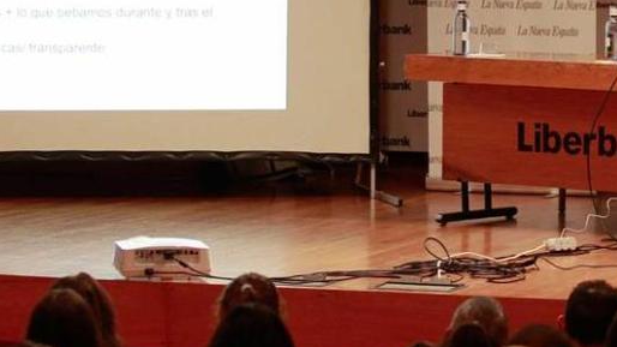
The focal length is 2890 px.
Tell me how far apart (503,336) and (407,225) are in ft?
23.6

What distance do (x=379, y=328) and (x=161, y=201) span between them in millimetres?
5638

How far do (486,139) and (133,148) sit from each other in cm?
279

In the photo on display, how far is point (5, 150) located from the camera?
667 inches

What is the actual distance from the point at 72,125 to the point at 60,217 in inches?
49.7

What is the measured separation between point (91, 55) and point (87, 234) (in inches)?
91.4

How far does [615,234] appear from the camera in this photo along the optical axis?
1435cm

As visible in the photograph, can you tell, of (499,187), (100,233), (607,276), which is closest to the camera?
(607,276)

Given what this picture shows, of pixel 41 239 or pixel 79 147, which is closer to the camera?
pixel 41 239

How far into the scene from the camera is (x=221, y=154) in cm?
1707

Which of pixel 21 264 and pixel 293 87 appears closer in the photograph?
pixel 21 264

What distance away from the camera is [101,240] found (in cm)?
1436

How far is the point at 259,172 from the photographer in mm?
18540

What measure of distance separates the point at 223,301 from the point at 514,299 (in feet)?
9.22

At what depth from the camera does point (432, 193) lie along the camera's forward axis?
17.7 metres

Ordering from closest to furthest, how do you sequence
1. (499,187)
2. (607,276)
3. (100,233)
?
(607,276), (100,233), (499,187)

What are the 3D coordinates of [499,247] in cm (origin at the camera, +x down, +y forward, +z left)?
(35, 1370, -91)

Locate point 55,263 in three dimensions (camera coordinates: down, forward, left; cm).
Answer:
(41, 1304, 114)

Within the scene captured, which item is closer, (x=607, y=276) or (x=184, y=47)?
(x=607, y=276)

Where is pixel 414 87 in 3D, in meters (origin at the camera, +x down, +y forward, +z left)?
(-0.57, 19.15, -0.70)

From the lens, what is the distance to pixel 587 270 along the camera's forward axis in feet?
41.2

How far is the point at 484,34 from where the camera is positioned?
17.4m

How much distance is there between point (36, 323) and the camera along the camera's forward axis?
7.70 m
